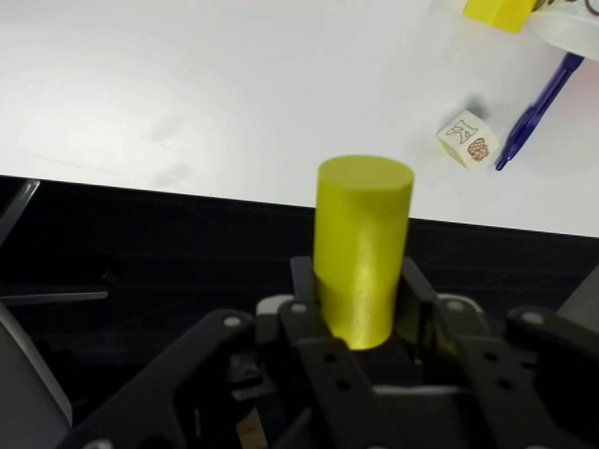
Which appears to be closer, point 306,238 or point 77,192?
point 77,192

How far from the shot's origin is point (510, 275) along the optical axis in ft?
6.944

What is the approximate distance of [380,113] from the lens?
359 millimetres

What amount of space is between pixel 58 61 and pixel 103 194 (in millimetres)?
1022

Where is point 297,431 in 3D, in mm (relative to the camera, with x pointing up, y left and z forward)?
(-39, 0, 86)

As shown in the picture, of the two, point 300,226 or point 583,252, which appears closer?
point 300,226

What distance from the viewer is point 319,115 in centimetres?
34.1

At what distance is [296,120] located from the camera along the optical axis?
1.106 ft

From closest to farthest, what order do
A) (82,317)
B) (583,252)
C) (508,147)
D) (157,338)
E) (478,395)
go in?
(478,395) < (508,147) < (82,317) < (157,338) < (583,252)

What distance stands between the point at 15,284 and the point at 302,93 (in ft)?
4.229

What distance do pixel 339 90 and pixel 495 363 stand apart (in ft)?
0.878

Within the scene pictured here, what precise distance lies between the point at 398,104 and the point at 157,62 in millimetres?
183

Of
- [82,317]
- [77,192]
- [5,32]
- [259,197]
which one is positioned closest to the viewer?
[5,32]

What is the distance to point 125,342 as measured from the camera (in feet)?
5.200

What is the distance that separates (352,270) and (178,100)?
205 millimetres

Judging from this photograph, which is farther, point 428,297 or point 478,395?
point 428,297

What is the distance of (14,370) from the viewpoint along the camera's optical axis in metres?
0.716

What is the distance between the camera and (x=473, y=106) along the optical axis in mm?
386

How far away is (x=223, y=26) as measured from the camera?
27.6cm

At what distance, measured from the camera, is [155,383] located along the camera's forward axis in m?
0.094

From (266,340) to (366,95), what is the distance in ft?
0.866

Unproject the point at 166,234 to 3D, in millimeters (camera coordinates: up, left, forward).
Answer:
(-31, 402, 1357)

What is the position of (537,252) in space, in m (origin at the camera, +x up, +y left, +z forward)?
(-0.121, -1.031, 2.064)
